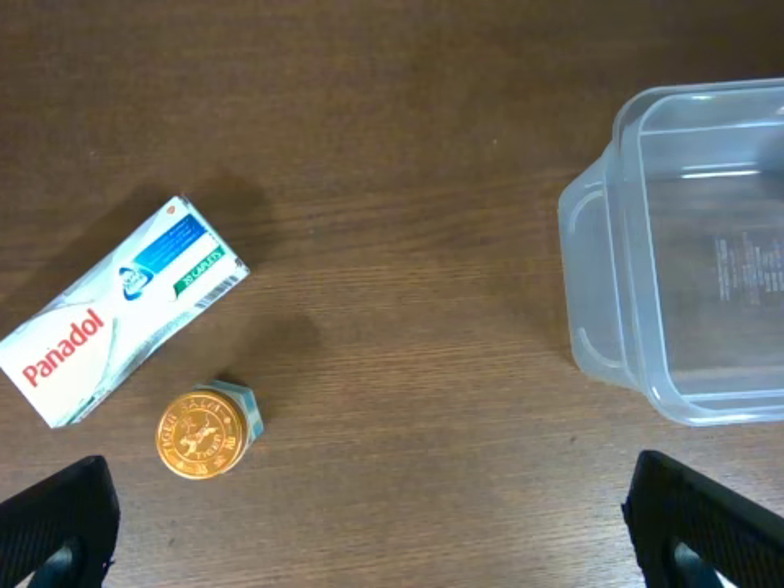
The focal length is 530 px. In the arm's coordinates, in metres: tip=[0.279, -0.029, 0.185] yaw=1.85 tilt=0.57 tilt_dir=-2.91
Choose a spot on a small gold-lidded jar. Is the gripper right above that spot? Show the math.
Small gold-lidded jar: at (209, 427)
Where the gripper would land: (365, 396)
Offset right in the picture: about -0.069 m
Offset up in the picture: about -0.009 m
Picture right, in the arm's axes = (cos(yaw), sin(yaw)) = (cos(1.85), sin(1.85)) = (-0.276, 0.961)
Picture up, in the arm's axes = (-sin(yaw), cos(yaw)) = (-0.961, -0.276)
Move = offset right * picture right + offset up * picture up = -0.069 * (-0.276, 0.961) + (-0.009) * (-0.961, -0.276) = (0.028, -0.064) m
New position = tip + move = (0.279, -0.029) + (0.028, -0.064) = (0.307, -0.093) m
Distance to move = sqrt(0.028^2 + (-0.064)^2) = 0.070 m
Lined up (within 0.02 m)? 0.070 >= 0.02, so no
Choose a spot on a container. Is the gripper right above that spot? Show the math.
Container: at (732, 283)
Where the gripper would land: (365, 396)
Offset right in the picture: about 0.212 m
Offset up in the picture: about 0.064 m
Picture right, in the arm's axes = (cos(yaw), sin(yaw)) = (cos(1.85), sin(1.85)) = (-0.276, 0.961)
Picture up, in the arm's axes = (-sin(yaw), cos(yaw)) = (-0.961, -0.276)
Move = offset right * picture right + offset up * picture up = 0.212 * (-0.276, 0.961) + 0.064 * (-0.961, -0.276) = (-0.120, 0.186) m
New position = tip + move = (0.279, -0.029) + (-0.120, 0.186) = (0.159, 0.157) m
Distance to move = sqrt((-0.120)^2 + 0.186^2) = 0.221 m
Lined up (within 0.02 m)? 0.221 >= 0.02, so no
